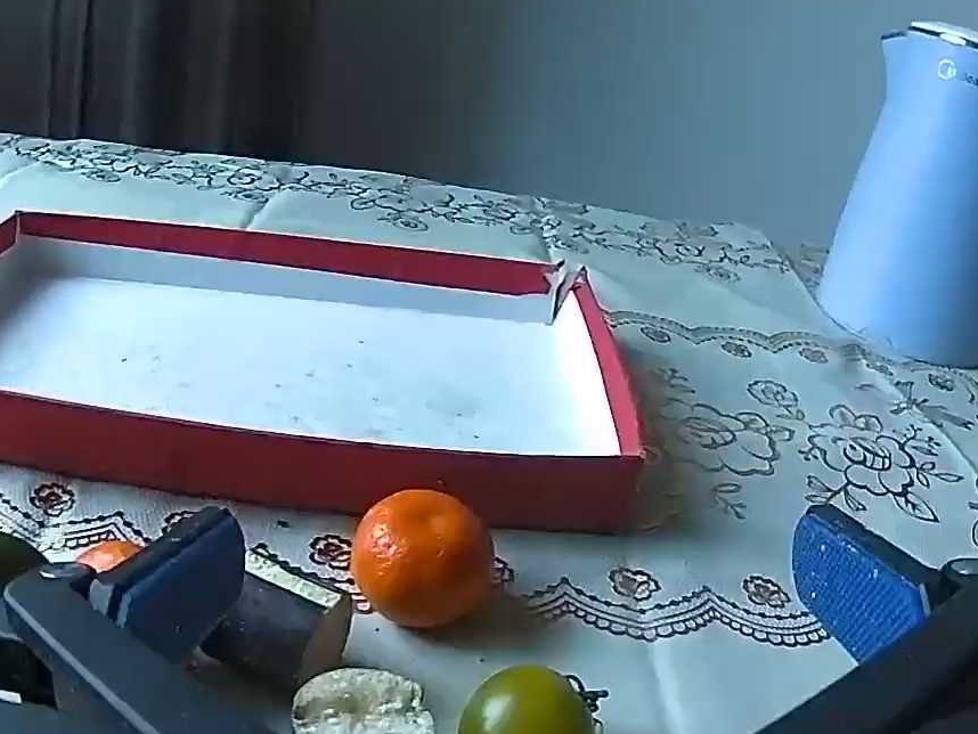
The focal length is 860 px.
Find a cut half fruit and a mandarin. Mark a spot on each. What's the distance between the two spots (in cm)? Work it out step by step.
Cut half fruit: at (363, 714), depth ≈ 18.1 cm
Mandarin: at (424, 557), depth ≈ 24.0 cm
Offset across the image ≈ 2.4 cm
Depth offset = 24.0 - 18.1 = 5.9 cm
Straight-line distance = √(offset across the image² + depth offset²) = √(2.4² + 5.9²) = 6.4 cm
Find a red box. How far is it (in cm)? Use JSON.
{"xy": [231, 453], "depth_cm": 27.6}
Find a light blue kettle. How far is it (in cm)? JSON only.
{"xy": [961, 202], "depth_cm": 52.5}
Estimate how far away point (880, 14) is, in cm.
103.5
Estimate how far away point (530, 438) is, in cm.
36.6
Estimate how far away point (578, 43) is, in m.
1.217
